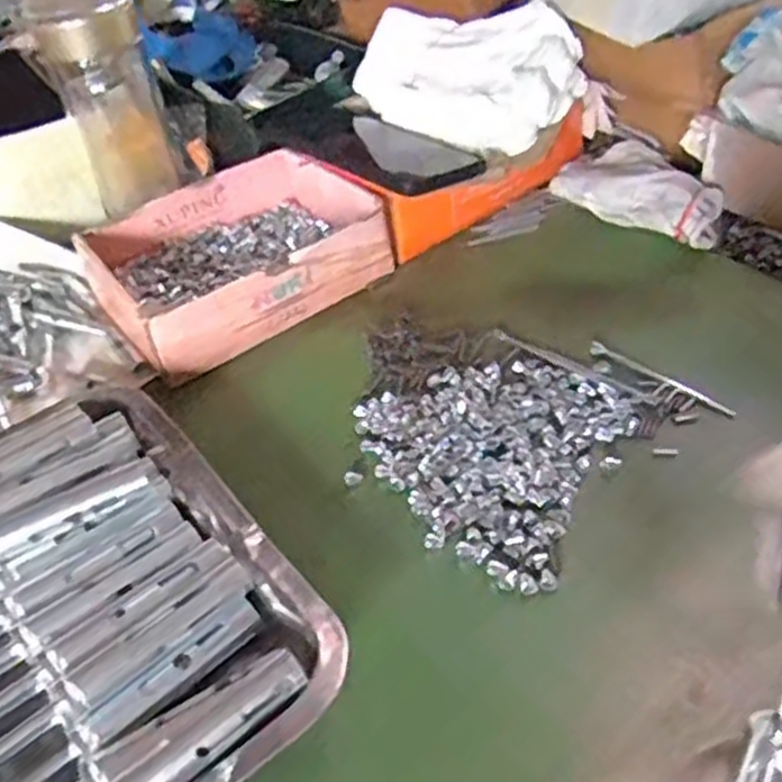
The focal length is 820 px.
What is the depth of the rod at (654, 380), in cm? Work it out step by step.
Endpoints: (589, 349), (730, 419)
True span ≈ 8.9 cm
Apparent span = sqrt((730 - 589)^2 + (419 - 349)^2) = 157 px
Distance = focal length * true span / apparent span = 820 * 8.9 / 157 = 46.5 cm
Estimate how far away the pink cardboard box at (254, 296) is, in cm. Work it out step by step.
Endpoints: (110, 318), (378, 197)
True span ≈ 19.9 cm
Apparent span = sqrt((378 - 110)^2 + (318 - 197)^2) = 294 px
Distance = focal length * true span / apparent span = 820 * 19.9 / 294 = 55.5 cm
